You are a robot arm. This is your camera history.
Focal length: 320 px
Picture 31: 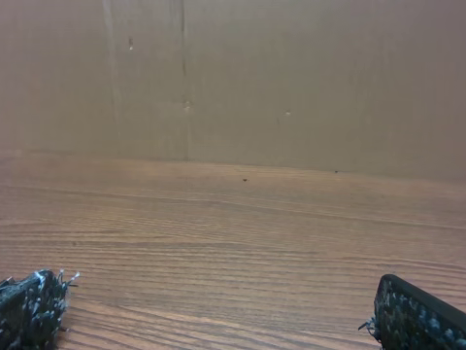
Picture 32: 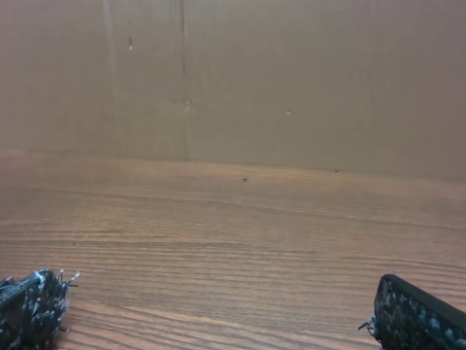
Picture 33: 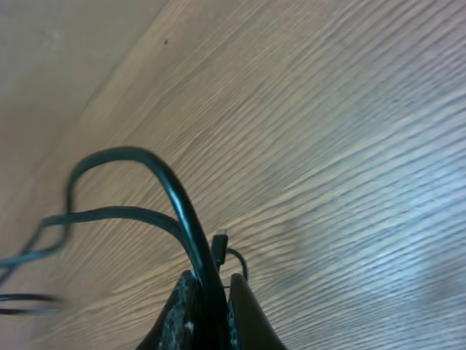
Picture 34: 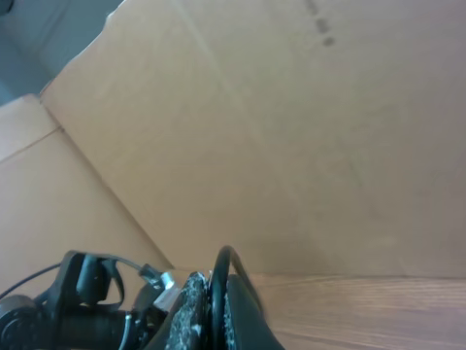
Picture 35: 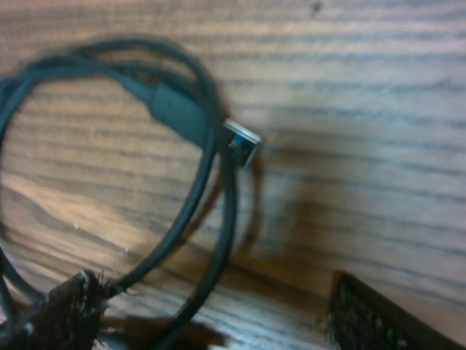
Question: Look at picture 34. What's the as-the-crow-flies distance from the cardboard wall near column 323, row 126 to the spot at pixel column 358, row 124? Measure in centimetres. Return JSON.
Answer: {"value_cm": 5.7}

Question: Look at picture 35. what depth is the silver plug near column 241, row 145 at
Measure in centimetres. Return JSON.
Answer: {"value_cm": 10.6}

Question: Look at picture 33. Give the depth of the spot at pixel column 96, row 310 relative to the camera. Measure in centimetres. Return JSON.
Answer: {"value_cm": 47.3}

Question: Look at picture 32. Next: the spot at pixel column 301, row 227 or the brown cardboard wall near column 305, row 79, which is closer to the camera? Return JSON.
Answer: {"value": "spot at pixel column 301, row 227"}

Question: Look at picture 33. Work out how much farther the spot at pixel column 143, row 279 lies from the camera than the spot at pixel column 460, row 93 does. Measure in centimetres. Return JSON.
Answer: {"value_cm": 18.6}

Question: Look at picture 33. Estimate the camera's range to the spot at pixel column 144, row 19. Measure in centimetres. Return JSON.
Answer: {"value_cm": 51.1}

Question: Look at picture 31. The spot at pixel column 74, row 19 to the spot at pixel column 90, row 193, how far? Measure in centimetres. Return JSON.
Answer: {"value_cm": 32.3}

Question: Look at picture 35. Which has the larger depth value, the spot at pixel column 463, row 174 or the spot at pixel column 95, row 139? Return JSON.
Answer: {"value": "spot at pixel column 95, row 139"}

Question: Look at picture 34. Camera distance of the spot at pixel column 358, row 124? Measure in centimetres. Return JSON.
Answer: {"value_cm": 51.2}

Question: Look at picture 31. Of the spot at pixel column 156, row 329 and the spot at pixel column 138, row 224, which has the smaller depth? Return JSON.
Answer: {"value": "spot at pixel column 156, row 329"}

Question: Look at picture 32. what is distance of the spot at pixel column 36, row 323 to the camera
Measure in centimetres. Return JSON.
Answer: {"value_cm": 7.7}

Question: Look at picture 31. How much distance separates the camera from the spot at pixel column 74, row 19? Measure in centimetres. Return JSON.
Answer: {"value_cm": 56.0}

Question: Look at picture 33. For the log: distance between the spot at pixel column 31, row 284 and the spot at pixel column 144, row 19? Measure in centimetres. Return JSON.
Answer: {"value_cm": 56.9}

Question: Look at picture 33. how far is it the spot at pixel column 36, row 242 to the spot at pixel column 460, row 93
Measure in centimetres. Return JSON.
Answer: {"value_cm": 75.7}

